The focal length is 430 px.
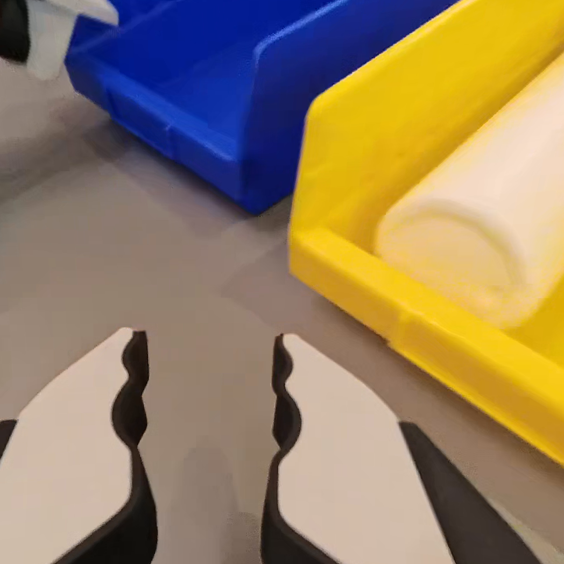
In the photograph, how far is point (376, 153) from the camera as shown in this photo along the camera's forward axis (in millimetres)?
225

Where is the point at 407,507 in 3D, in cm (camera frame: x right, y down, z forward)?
(2.1, 3.8, 7.1)

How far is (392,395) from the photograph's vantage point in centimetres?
21.1

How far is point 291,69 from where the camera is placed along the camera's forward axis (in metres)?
0.239

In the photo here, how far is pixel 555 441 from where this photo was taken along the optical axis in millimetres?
162

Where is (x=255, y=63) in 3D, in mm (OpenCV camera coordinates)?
(-16, -93, 220)

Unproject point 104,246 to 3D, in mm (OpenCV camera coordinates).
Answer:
(-119, -22, 281)

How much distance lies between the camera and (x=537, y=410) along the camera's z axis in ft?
0.529

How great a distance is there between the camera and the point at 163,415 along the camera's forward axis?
0.655 ft

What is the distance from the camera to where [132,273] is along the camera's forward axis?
264 millimetres

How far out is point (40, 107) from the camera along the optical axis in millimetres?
399

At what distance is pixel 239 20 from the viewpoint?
0.443 m
